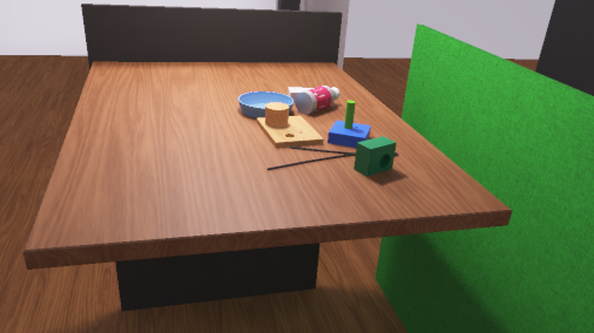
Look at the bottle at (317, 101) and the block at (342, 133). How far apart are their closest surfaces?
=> Around 0.088 meters
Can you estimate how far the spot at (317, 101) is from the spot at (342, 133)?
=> Around 0.166 meters
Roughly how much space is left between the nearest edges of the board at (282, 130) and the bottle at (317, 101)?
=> Around 0.036 meters
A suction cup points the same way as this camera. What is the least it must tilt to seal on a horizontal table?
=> Around 65 degrees
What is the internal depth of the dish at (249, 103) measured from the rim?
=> Around 0.025 meters
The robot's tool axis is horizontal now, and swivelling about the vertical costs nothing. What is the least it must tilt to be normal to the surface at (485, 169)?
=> Around 0 degrees
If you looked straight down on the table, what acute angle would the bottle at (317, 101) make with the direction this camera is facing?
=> Around 39 degrees
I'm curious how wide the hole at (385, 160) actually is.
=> Around 0.026 meters
